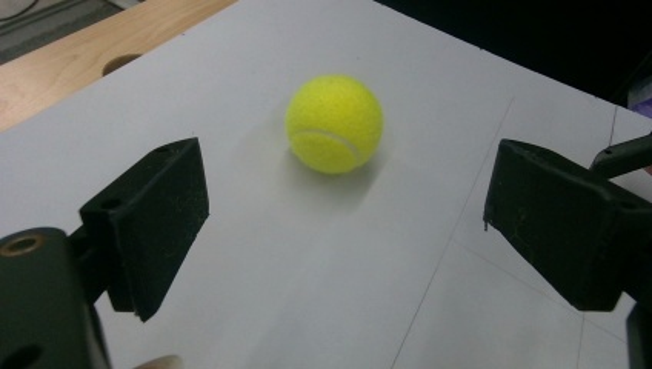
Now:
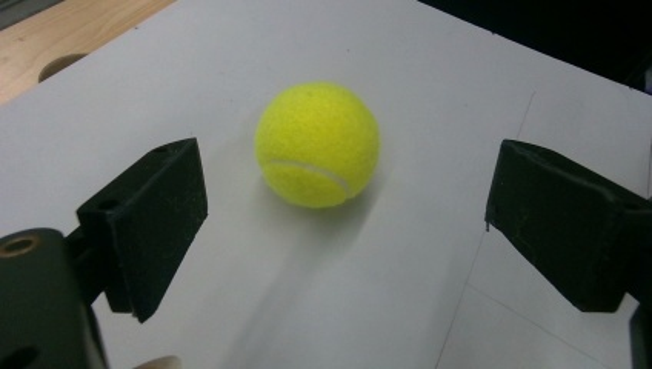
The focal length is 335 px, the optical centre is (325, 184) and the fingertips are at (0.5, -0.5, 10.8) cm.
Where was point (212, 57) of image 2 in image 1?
[246, 59]
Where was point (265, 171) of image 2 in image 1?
[293, 141]
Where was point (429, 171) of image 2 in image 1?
[424, 154]
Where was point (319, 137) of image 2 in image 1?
[337, 112]
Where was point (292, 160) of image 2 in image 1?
[317, 129]
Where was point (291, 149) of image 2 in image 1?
[316, 121]
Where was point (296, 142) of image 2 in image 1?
[320, 115]
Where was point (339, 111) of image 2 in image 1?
[352, 94]
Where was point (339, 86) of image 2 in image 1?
[352, 78]
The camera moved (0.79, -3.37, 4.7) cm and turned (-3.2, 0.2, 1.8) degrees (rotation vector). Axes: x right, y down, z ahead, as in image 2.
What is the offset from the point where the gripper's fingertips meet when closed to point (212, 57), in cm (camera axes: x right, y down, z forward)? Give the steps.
Match in image 1: (246, 59)
Lens distortion: small
With the camera's turn undone = (246, 59) rotated by (3.2, -0.2, -1.8) degrees = (239, 40)
Disparity in x = 239 - 212 = 27 px
Pixels from centre = 239 - 325 = -86 px
Depth = (focal length · move right - pixels from centre · move ahead) / disparity = (335 · 0.79 - (-86) · 4.7) / 27 = (264.65 - (-404.2)) / 27 = 668.85 / 27 = 24.8 cm
Right of the camera = (x - centre x) · depth / focal length = (212 - 325) · 24.8 / 335 = -8.4 cm
Down from the camera = (y - centre y) · depth / focal length = (57 - 184) · 24.8 / 335 = -9.4 cm
From the fingertips = (right, down, depth) - fingertips = (-8.4, -9.4, 24.8) - (0.5, -0.5, 10.8) = (-8.9, -8.9, 14.0) cm
Between the fingers? no
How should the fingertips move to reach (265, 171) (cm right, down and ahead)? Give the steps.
Match in image 1: (293, 141)
Lens distortion: small
With the camera's turn undone = (293, 141) rotated by (3.2, -0.2, -1.8) degrees = (290, 123)
Disparity in y = 123 - 171 = -48 px
Pixels from centre = 123 - 184 = -61 px
Depth = (focal length · move down - pixels from centre · move ahead) / disparity = (335 · (-3.37) - (-61) · 4.7) / (-48) = (-1128.95 - (-286.7)) / (-48) = -842.25 / (-48) = 17.5 cm
Right of the camera = (x - centre x) · depth / focal length = (265 - 325) · 17.5 / 335 = -3.1 cm
Down from the camera = (y - centre y) · depth / focal length = (171 - 184) · 17.5 / 335 = -0.7 cm
From the fingertips = (right, down, depth) - fingertips = (-3.1, -0.7, 17.5) - (0.5, -0.5, 10.8) = (-3.6, -0.2, 6.7) cm
Between the fingers? no
